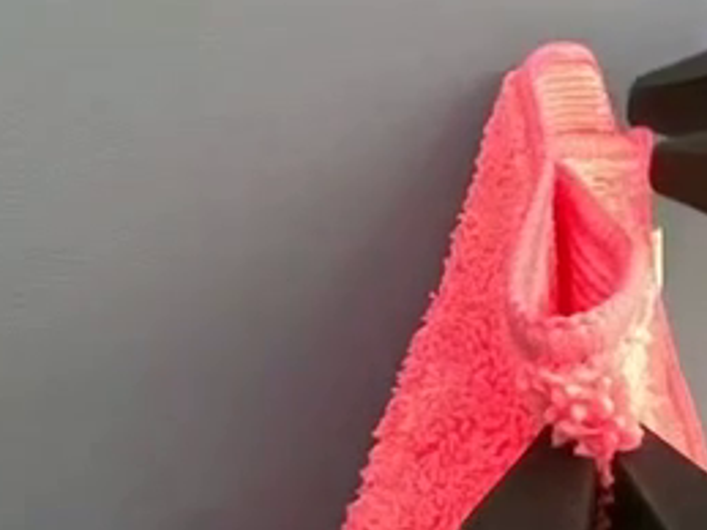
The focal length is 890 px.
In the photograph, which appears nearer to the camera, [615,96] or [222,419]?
[222,419]

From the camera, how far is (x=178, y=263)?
0.14 m

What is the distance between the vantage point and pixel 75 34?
137 millimetres

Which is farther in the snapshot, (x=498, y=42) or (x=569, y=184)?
(x=498, y=42)

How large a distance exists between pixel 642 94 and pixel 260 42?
86mm

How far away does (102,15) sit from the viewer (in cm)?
13.9

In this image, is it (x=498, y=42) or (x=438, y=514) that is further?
(x=498, y=42)

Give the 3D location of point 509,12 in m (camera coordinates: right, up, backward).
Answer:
(0.034, 0.054, -0.190)

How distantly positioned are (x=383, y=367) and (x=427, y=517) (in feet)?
0.13

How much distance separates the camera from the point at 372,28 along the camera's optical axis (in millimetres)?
168

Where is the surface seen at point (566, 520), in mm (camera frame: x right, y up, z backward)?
(18, -22, -73)

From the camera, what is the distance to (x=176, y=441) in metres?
0.14

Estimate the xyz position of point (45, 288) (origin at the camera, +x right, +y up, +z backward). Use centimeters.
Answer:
(-4.2, -0.3, -13.1)

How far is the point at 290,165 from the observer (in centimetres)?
15.5

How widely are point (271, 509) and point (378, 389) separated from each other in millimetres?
29

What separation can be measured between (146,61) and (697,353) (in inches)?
6.30

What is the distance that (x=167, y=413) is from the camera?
139 mm

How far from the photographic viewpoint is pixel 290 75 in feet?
0.51

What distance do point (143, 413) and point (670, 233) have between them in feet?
0.48

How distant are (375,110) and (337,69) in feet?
0.03

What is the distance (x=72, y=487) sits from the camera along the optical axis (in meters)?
0.13
